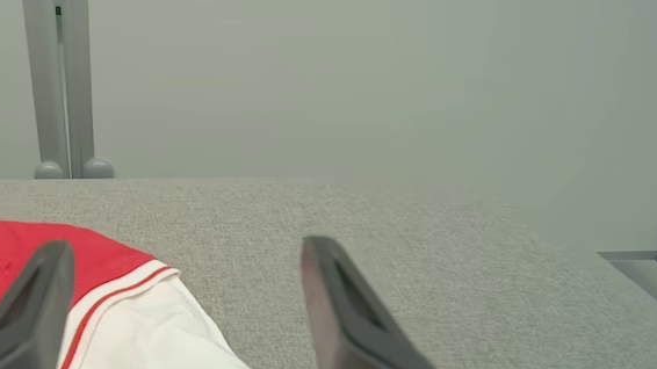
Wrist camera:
> Estimate the camera's range to the spot at pixel (x=590, y=130). Report lengths in millimetres. Just the number.
935
> Would you say the spot at pixel (x=44, y=362) or the spot at pixel (x=341, y=214) is farther from the camera?
spot at pixel (x=341, y=214)
> Depth estimate for the spot at pixel (x=86, y=201), please. Report lengths in millimetres. Just the number.
389
> what is distance of the spot at pixel (x=325, y=138) to the camera
Report lengths in millimetres. Just the number.
823
> Which of the spot at pixel (x=323, y=113) and the spot at pixel (x=153, y=355) is at the greater distance from the camera?
spot at pixel (x=323, y=113)
> How far does the spot at pixel (x=153, y=355) sit from the spot at pixel (x=323, y=113)? Report lengths in millimetres. Just the number.
601
